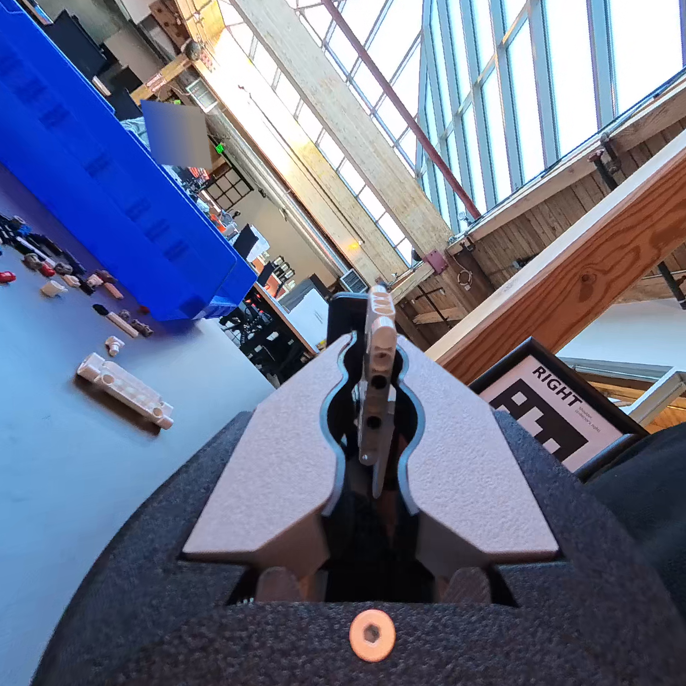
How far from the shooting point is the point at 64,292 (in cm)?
27.1

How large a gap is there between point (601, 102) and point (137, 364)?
459.7cm

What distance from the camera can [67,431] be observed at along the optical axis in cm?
17.9

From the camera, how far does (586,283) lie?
32.11 inches

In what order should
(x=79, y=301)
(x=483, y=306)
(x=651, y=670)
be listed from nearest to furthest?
(x=651, y=670)
(x=79, y=301)
(x=483, y=306)

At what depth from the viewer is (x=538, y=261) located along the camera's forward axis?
897mm

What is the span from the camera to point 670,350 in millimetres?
2247

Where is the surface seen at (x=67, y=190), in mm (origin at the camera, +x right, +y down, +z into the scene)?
(-246, -133, 380)

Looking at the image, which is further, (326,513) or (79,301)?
(79,301)

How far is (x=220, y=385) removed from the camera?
413 millimetres

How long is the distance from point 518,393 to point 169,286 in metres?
0.549

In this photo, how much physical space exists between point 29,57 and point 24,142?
6.6 cm

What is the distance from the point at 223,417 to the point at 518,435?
0.307 m

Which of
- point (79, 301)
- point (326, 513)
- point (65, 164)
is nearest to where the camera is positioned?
point (326, 513)

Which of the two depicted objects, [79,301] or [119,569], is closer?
[119,569]

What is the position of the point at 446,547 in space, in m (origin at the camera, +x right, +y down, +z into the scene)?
(0.019, 0.038, 0.063)

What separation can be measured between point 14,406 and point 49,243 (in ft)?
0.659

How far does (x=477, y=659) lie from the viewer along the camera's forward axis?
4.2 cm

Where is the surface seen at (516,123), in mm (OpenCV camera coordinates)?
(2331, -2843, 4967)

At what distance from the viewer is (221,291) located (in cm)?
58.6

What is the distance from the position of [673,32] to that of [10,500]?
14.608 feet

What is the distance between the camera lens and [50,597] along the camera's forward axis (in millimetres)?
116

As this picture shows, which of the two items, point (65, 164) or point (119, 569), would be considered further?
point (65, 164)
